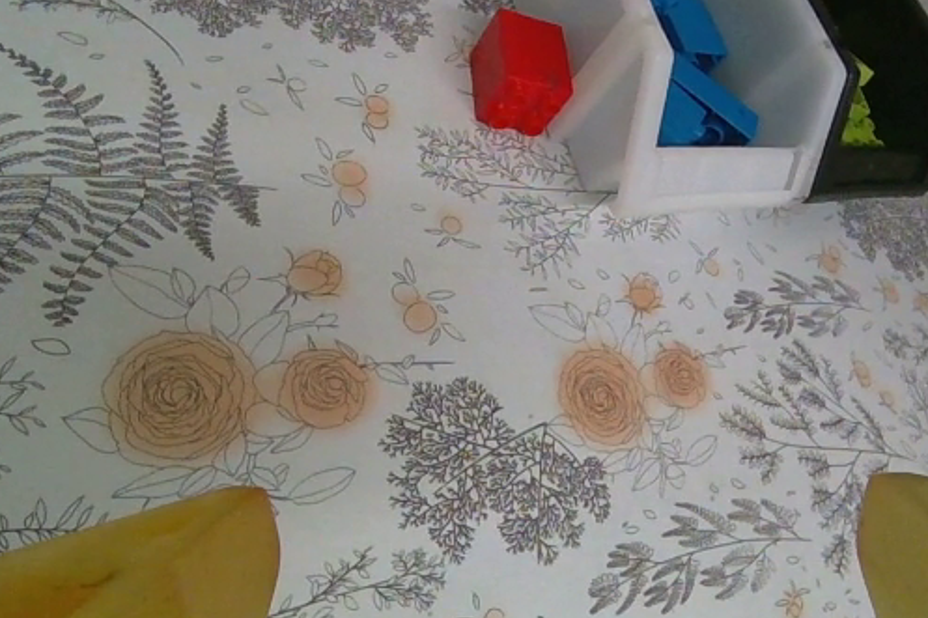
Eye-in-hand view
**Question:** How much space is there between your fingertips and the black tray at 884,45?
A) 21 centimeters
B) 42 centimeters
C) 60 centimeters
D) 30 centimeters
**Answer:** B)

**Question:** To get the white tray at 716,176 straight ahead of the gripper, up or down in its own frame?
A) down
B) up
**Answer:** A)

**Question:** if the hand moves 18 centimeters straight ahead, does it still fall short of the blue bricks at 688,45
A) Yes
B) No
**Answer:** A)

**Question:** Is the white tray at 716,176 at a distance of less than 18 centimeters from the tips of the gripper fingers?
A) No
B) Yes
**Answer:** A)

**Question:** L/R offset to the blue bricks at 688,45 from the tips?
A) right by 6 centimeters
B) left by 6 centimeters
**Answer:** A)

